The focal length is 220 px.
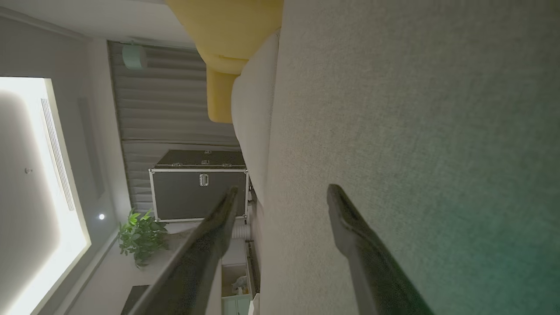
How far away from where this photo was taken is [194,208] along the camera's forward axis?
2827 millimetres

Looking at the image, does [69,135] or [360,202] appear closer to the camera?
[360,202]

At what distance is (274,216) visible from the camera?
0.341 m

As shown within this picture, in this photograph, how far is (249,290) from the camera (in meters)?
2.489

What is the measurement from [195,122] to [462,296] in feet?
12.639

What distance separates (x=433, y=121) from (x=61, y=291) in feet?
12.496

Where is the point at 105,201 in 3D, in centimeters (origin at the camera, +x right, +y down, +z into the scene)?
(-285.2, 42.6, 345.1)

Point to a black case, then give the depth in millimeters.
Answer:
(199,190), 2759 millimeters

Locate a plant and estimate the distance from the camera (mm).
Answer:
[139, 236], 2993 mm

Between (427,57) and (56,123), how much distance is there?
350.5 centimetres

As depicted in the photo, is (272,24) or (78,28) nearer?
(272,24)

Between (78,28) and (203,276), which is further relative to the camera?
(78,28)

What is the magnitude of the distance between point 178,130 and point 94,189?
1.516 metres

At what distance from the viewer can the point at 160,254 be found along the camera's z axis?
3328 mm

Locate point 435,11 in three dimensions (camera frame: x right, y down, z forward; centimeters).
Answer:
(6.9, -7.2, 9.1)

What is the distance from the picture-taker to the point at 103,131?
3291mm

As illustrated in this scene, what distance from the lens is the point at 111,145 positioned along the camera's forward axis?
11.097ft

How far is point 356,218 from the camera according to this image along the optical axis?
8.3cm

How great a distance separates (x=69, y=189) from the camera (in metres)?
2.585
